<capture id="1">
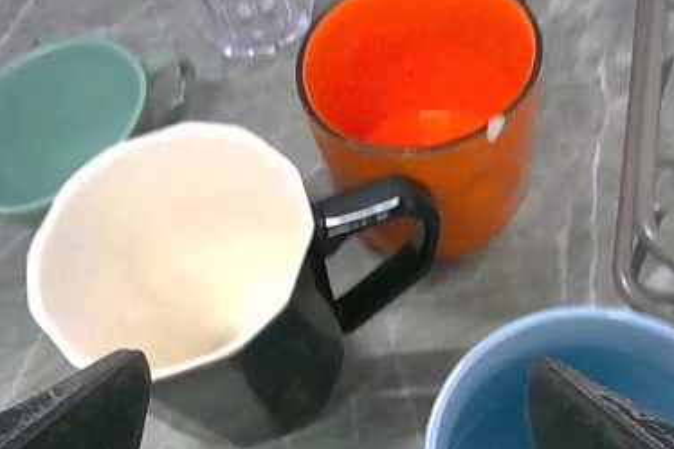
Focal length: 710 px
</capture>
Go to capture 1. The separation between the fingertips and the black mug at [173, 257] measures 11.8 centimeters.
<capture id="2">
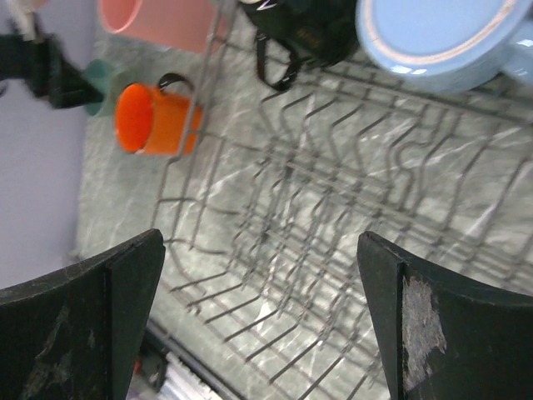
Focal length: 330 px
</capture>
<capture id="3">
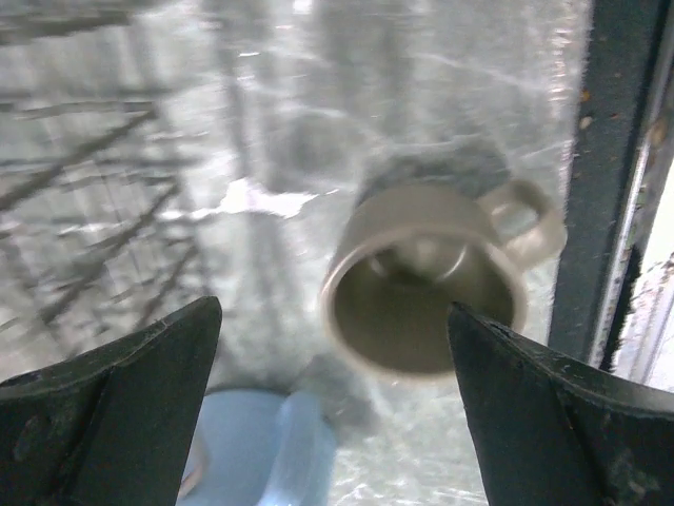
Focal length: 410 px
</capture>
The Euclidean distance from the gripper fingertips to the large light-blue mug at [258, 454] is 11.5 centimeters.
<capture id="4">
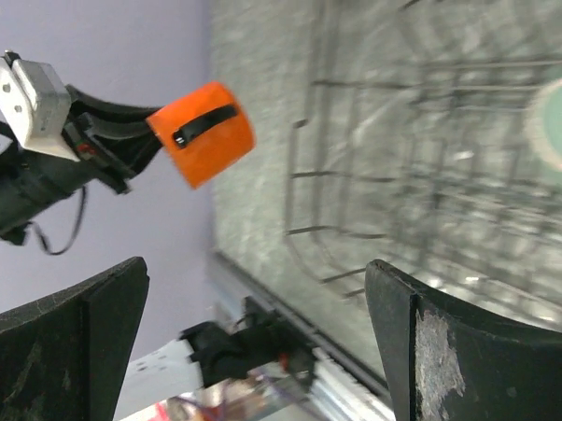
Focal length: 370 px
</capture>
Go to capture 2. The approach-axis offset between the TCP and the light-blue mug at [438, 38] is 12.0 centimeters.
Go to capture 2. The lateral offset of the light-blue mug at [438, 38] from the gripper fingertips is 10.4 centimeters to the right.
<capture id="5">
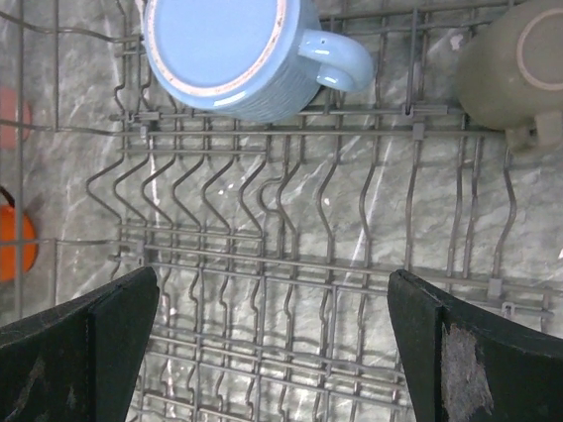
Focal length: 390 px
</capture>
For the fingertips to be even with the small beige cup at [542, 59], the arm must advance 11.0 centimeters.
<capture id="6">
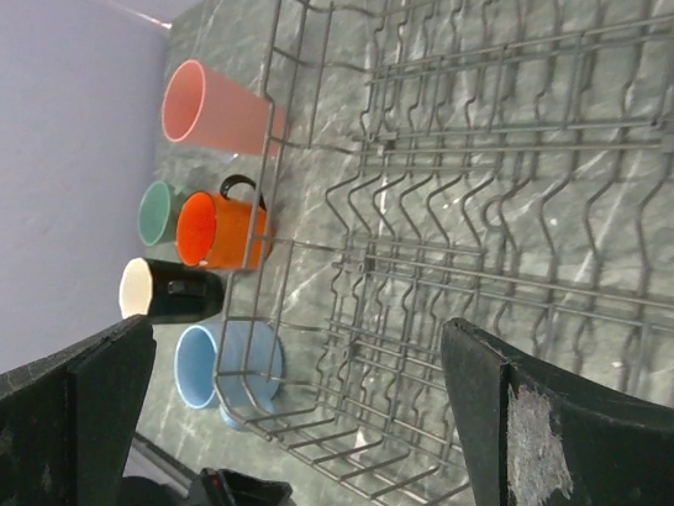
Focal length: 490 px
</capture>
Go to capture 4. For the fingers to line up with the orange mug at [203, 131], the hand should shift 6.0 centimeters to the left.
